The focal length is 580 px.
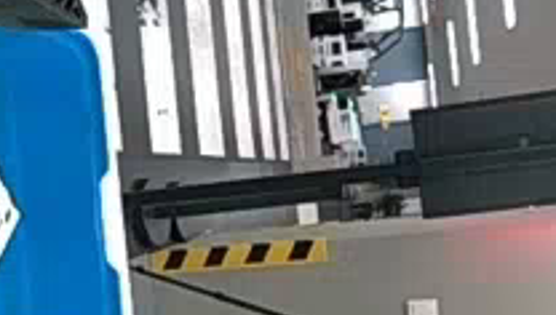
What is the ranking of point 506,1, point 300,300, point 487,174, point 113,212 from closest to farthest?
1. point 113,212
2. point 487,174
3. point 300,300
4. point 506,1

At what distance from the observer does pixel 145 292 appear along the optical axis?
2.552 metres

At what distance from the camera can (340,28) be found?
9.434 m

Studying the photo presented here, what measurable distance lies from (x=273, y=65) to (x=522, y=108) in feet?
15.671

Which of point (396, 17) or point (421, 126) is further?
point (396, 17)

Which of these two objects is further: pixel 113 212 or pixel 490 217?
pixel 490 217

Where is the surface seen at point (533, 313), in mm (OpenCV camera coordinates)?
(1038, 636, 2308)

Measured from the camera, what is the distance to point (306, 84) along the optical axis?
25.993 ft

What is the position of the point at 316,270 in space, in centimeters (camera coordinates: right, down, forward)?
(16.9, 49.0, 248.7)

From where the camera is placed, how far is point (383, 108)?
9.924 metres

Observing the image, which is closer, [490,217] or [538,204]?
[538,204]

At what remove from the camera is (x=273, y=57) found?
21.020 feet

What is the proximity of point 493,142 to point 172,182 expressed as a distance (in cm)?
176.7

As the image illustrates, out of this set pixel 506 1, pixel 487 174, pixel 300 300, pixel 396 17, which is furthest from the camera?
pixel 396 17

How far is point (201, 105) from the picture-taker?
11.788 ft

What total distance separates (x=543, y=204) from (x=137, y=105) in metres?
1.756

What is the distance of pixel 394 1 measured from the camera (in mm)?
9349

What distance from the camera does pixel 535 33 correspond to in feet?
18.295

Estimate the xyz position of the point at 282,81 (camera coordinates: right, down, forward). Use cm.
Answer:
(5.3, -87.6, 672.4)

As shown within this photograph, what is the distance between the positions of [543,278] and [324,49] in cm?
748.3

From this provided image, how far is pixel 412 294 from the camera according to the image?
240.4cm

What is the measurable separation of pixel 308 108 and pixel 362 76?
209.1 centimetres

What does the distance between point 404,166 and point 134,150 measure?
1.345 metres
